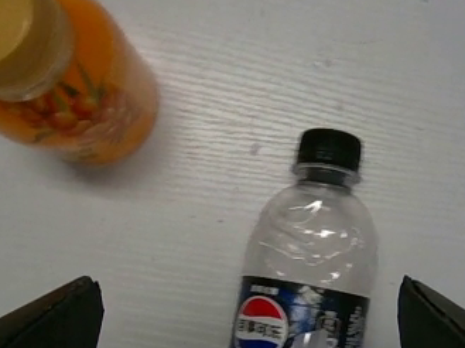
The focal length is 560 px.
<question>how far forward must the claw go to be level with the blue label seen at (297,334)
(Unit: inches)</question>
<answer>Counting only the direction the gripper points, the blue label seen at (297,334) is ahead of the jaw tips by 1.0 inches.</answer>
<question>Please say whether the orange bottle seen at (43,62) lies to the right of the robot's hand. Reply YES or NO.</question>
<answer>NO</answer>
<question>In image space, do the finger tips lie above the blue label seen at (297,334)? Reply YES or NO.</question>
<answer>YES.</answer>
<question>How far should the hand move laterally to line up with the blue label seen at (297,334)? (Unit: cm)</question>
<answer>Compared with the fingertips, the blue label seen at (297,334) sits off to the side by 1.6 centimeters right.</answer>
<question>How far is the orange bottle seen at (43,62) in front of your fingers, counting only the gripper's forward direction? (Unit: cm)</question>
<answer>Along the tool axis, the orange bottle seen at (43,62) sits beyond the tool tip by 6.6 centimeters.</answer>
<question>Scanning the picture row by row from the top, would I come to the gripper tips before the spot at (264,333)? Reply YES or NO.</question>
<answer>YES.</answer>
